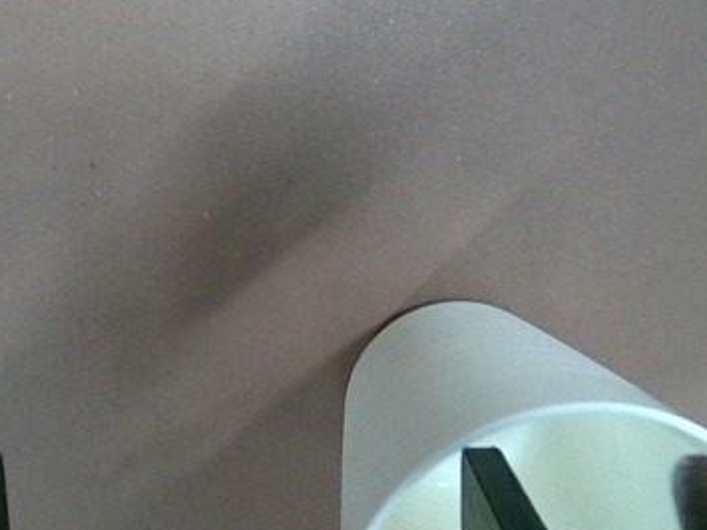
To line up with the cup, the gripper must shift right.
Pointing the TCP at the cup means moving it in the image up.
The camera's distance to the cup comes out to 14.7 centimetres.
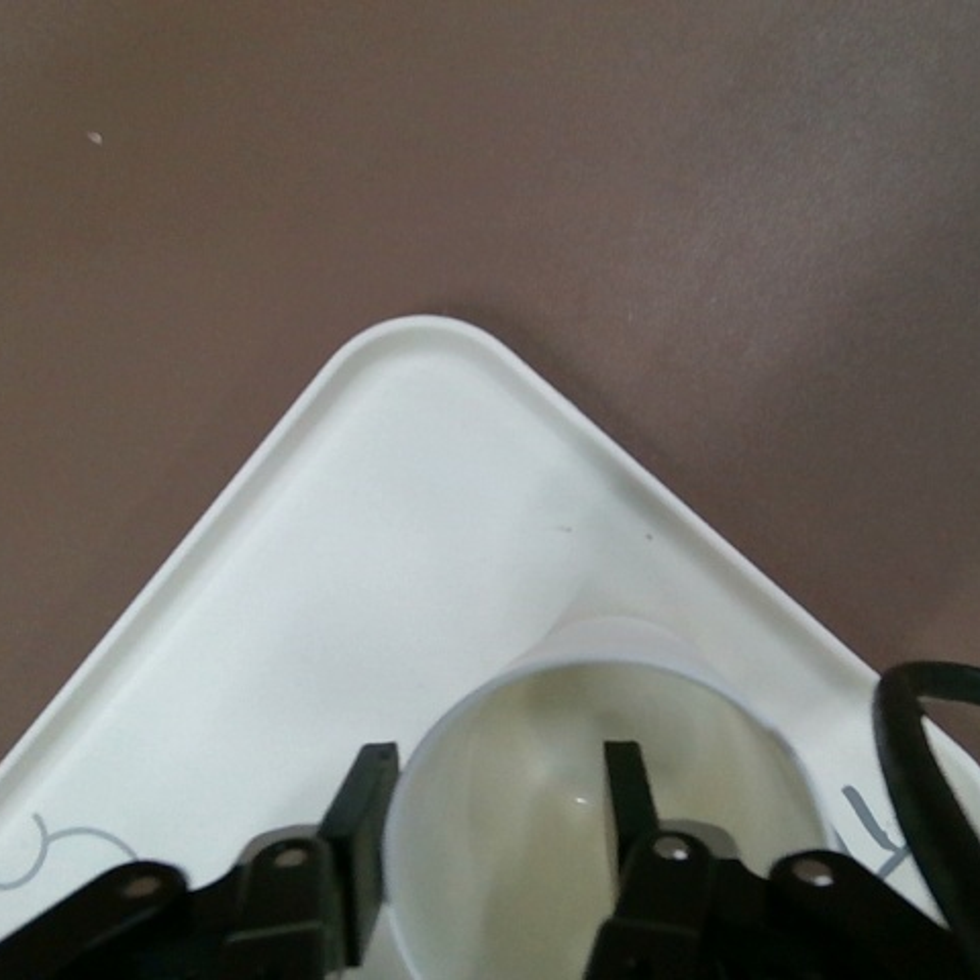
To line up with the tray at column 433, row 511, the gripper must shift left.
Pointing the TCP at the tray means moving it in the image up.
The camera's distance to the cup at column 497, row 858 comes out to 18.4 centimetres.
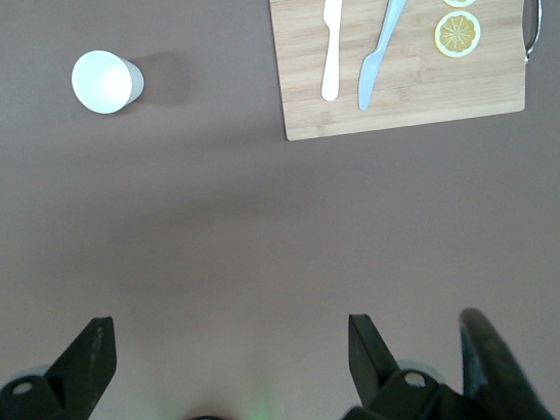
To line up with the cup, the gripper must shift left.
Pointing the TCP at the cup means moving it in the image up.
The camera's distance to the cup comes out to 49.9 centimetres.
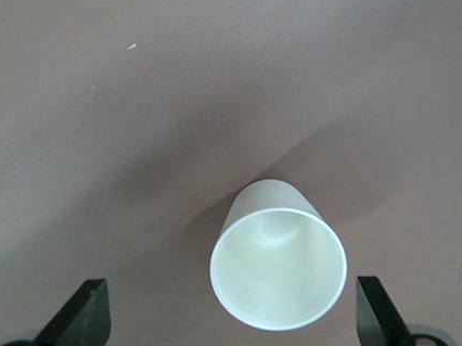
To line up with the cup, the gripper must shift right.
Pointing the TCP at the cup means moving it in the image down.
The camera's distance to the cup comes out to 26.0 centimetres.
